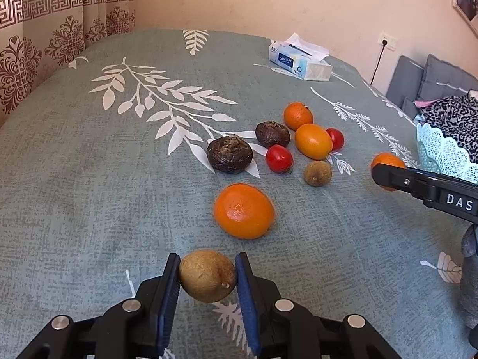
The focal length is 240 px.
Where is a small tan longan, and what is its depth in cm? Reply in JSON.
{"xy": [208, 275], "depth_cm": 10.3}
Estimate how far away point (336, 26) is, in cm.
96.6
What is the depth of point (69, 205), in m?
0.167
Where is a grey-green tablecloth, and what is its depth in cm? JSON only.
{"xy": [92, 214], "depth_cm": 16.8}
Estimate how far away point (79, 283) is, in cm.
13.2
